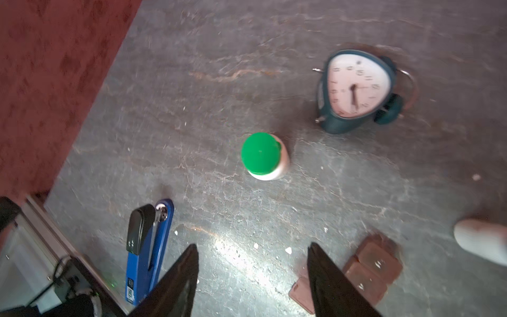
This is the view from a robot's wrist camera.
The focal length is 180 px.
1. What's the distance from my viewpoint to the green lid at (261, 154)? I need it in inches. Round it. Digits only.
7
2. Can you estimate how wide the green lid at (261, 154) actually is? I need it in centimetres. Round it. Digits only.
4
